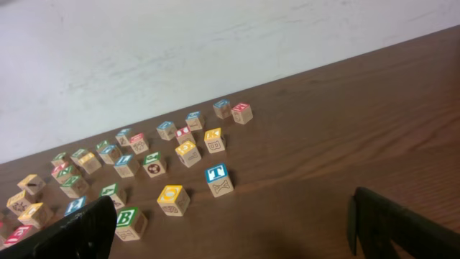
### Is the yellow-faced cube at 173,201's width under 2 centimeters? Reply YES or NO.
NO

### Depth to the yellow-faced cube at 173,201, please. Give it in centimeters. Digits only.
30.8

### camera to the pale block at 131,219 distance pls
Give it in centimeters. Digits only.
30.2

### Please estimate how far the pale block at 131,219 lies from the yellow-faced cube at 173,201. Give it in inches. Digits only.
2.3

